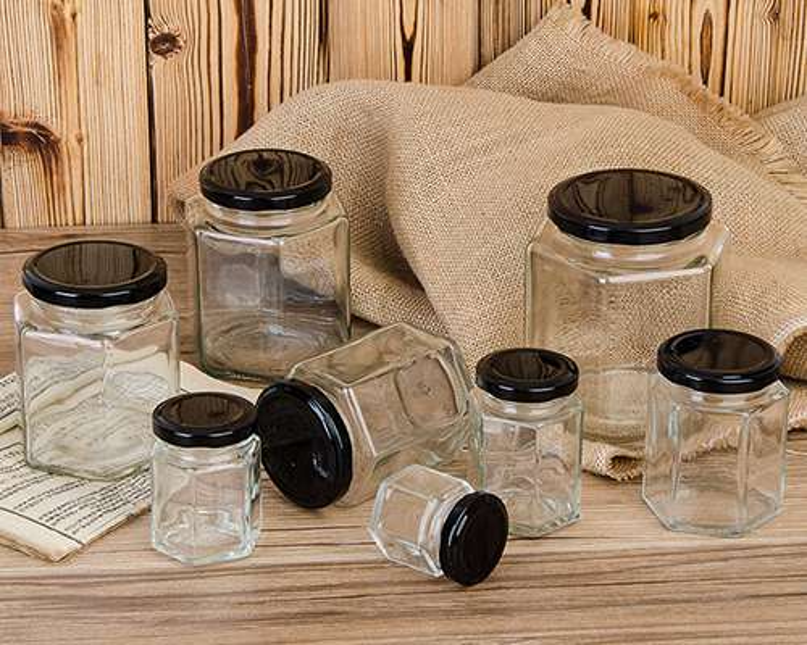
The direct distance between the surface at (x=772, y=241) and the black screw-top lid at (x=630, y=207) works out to 0.19 m.
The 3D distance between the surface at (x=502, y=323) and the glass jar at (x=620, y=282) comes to 0.10 m.
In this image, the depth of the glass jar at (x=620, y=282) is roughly 1.46 m.
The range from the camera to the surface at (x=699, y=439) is 1.41 m.
